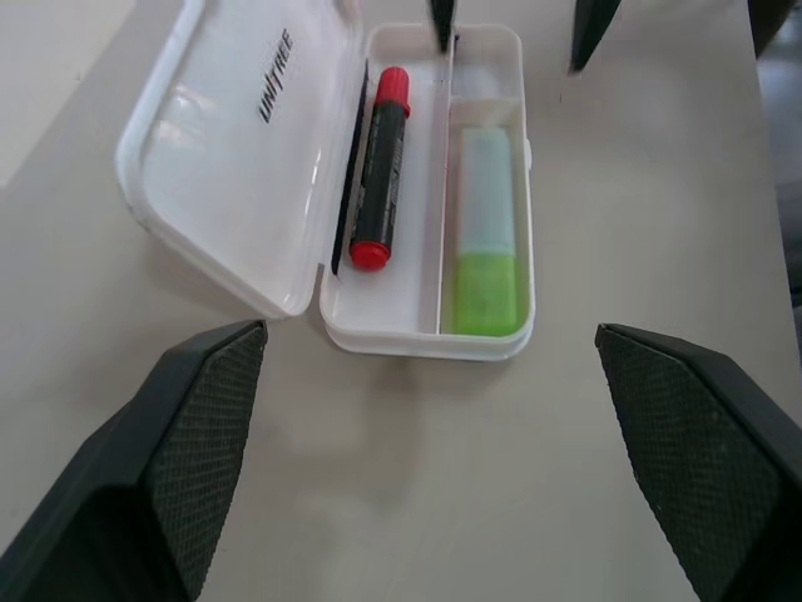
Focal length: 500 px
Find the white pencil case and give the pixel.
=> [425, 336]
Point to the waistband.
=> This photo doesn't show any waistband.
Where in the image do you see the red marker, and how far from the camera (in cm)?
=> [379, 164], 23.5 cm
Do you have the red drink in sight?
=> No
